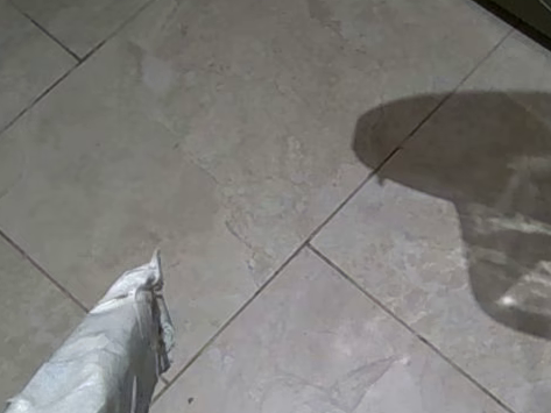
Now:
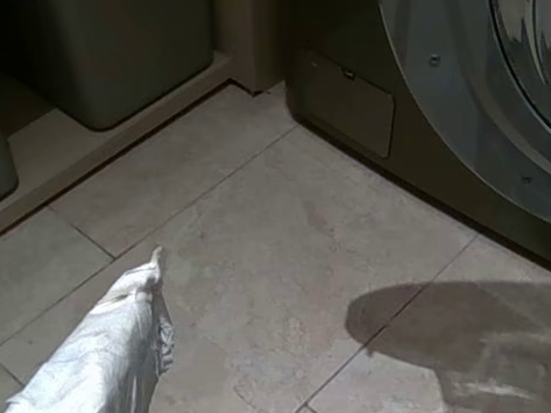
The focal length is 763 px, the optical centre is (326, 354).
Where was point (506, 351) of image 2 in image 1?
[536, 180]
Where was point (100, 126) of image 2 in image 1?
out of view
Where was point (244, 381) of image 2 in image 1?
[237, 214]
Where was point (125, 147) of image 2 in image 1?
out of view
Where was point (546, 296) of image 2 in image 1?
out of view
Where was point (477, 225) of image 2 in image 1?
[512, 17]
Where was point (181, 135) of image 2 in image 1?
out of view
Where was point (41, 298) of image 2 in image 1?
out of view
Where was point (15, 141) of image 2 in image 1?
out of view
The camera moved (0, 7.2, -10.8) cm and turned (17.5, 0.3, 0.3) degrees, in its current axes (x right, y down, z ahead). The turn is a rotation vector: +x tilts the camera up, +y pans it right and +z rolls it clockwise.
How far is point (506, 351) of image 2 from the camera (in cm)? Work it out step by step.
In image 1: (536, 180)
Lens distortion: small
Corrected for the turn = (536, 180) rotated by (-17.5, -0.3, -0.3) degrees = (527, 415)
Parallax in y = 415 - 351 = 64 px
Pixels from centre = 415 - 354 = 61 px
Depth = (focal length * move down - pixels from centre * move ahead) / parallax = (763 * 7.2 - 61 * (-10.8)) / 64 = (5493.6 - (-658.8)) / 64 = 6152.4 / 64 = 96.1 cm
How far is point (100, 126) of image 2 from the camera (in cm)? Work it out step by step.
In image 1: out of view, so can't triangulate
Depth by eye ~ 111.8 cm
